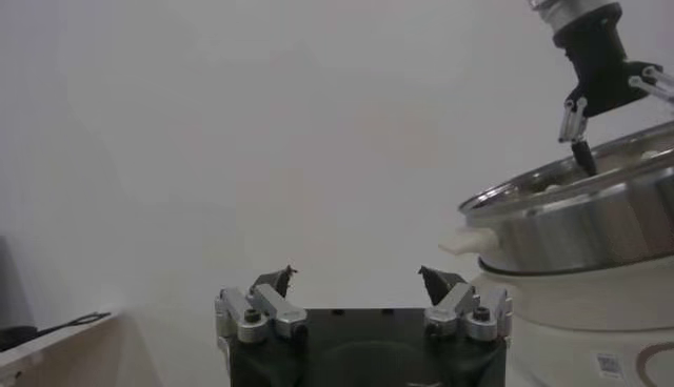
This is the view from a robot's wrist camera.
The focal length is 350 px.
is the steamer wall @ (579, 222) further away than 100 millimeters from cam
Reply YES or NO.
YES
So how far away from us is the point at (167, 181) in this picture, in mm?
roughly 699 millimeters
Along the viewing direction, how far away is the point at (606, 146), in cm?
roughly 46.6 centimeters
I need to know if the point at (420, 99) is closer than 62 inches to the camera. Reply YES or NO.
YES
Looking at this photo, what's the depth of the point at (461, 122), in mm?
roughly 639 millimeters
